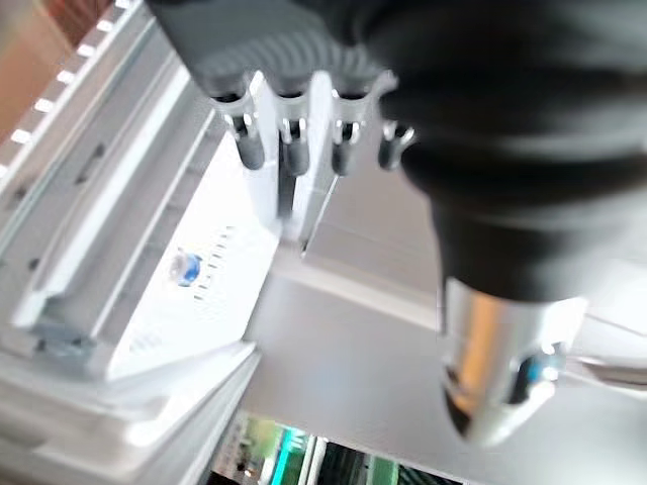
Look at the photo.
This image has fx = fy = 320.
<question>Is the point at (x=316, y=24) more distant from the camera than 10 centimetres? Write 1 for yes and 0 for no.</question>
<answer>0</answer>
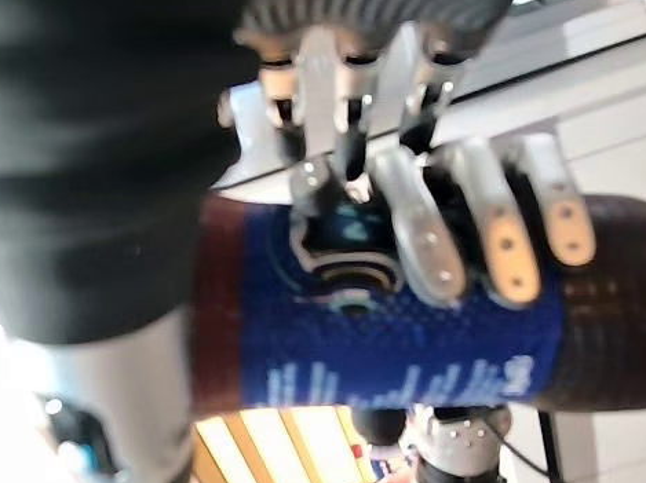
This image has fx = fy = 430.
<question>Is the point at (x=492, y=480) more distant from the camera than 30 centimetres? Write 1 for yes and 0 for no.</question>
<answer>1</answer>
